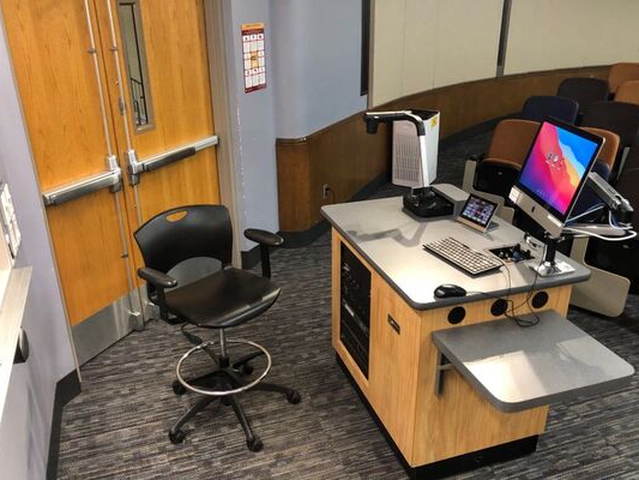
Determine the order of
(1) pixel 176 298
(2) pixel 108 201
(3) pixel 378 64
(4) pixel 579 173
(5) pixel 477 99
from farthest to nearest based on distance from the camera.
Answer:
1. (5) pixel 477 99
2. (3) pixel 378 64
3. (2) pixel 108 201
4. (1) pixel 176 298
5. (4) pixel 579 173

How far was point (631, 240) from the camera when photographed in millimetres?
3028

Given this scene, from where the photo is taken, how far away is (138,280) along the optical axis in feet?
10.8

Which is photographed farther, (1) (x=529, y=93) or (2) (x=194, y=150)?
(1) (x=529, y=93)

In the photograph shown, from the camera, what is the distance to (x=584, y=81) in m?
6.01

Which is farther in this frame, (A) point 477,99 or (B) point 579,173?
(A) point 477,99

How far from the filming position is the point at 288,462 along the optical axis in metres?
2.33

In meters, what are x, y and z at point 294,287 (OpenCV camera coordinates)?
(-0.17, 0.32, 3.75)

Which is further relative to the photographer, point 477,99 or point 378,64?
point 477,99

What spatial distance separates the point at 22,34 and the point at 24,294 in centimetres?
127

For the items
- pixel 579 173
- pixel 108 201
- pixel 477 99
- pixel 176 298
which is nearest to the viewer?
pixel 579 173

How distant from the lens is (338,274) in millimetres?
2736

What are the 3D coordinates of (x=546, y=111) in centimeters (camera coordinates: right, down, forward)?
(204, -116, 499)

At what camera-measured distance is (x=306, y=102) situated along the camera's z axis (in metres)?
4.09

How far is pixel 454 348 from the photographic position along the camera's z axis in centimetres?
184

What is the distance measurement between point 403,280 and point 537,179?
69 centimetres

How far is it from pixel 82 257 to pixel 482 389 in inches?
84.4

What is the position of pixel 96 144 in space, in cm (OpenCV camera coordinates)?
(-113, -48, 284)

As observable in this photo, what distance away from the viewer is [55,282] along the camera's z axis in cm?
258

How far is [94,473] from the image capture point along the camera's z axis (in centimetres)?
228

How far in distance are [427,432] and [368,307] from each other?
574 millimetres

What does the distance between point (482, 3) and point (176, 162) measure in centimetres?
523

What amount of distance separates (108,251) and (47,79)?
0.94m
